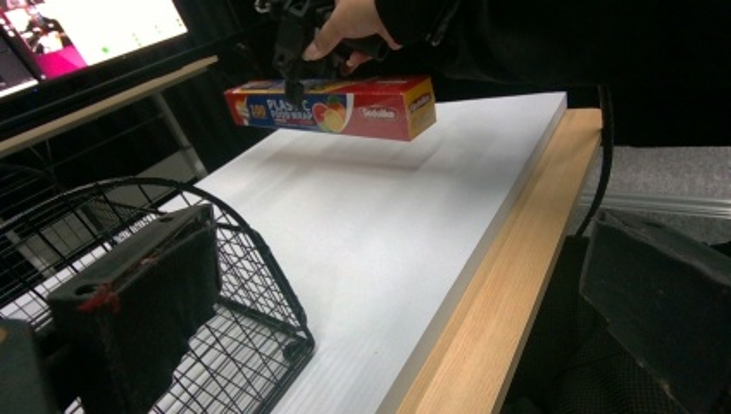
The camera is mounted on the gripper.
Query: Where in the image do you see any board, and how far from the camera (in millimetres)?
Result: (362, 233), 354 millimetres
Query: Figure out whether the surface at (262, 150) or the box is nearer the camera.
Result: the box
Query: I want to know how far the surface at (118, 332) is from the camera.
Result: approx. 61 millimetres
